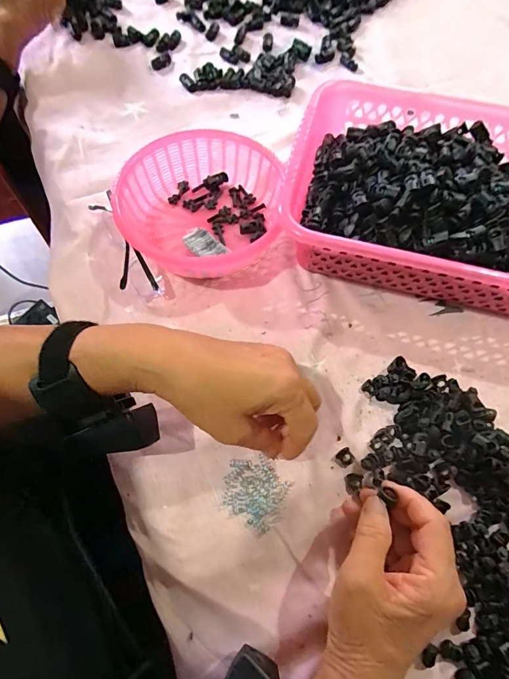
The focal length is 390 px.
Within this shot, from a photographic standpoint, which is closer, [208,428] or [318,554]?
[208,428]

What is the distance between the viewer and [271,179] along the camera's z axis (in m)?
0.45

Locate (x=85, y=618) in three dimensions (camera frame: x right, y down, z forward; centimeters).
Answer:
(-13.5, 22.6, 28.1)

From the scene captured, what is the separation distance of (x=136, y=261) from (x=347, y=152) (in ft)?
0.78

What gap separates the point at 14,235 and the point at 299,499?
1.07m

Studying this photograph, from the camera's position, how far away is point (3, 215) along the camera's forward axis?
690mm

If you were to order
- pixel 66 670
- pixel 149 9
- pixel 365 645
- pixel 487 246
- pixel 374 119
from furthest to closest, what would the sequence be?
pixel 149 9, pixel 374 119, pixel 487 246, pixel 66 670, pixel 365 645

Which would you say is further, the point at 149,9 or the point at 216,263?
the point at 149,9

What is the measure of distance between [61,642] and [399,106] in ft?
1.93

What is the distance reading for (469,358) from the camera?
0.38m

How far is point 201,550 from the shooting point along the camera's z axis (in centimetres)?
28.4

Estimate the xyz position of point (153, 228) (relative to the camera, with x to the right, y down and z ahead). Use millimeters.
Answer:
(-110, -111, 437)

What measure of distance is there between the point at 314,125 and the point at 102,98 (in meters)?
0.29

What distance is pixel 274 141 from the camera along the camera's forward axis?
51.7 centimetres

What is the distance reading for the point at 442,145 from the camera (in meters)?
0.41

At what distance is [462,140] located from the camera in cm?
43.5

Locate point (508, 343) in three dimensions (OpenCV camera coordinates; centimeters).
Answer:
(24.3, 1.1, 39.1)

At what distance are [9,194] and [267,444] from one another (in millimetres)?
631

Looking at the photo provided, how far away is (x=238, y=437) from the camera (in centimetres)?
26.2

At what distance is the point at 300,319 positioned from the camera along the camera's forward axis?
1.269 ft

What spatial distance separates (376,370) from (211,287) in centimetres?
18.0

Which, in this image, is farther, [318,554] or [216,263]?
[216,263]

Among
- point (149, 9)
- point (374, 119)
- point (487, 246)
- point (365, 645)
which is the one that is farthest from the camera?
point (149, 9)
